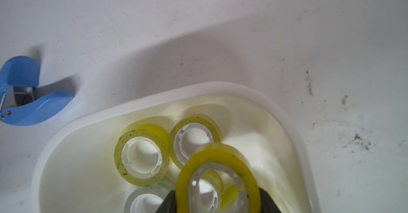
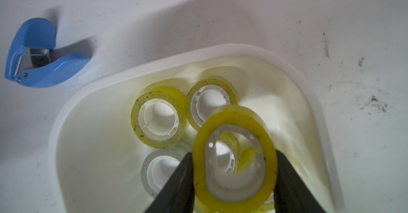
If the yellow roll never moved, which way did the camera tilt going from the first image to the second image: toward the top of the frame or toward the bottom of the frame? Toward the bottom of the frame.
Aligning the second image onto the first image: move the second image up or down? Down.
